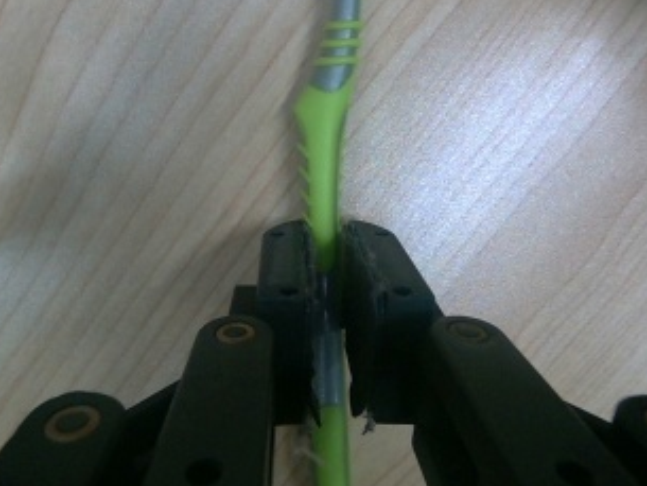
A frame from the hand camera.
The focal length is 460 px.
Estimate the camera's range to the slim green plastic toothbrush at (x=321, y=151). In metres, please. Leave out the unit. 0.084
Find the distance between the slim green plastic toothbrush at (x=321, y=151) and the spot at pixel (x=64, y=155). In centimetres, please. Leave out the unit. 5.9
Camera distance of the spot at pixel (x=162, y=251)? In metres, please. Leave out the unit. 0.104
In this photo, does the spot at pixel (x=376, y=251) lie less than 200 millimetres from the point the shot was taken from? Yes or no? Yes
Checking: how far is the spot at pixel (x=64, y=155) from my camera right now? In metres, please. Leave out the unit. 0.098
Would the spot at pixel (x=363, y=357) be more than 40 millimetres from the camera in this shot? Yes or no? Yes
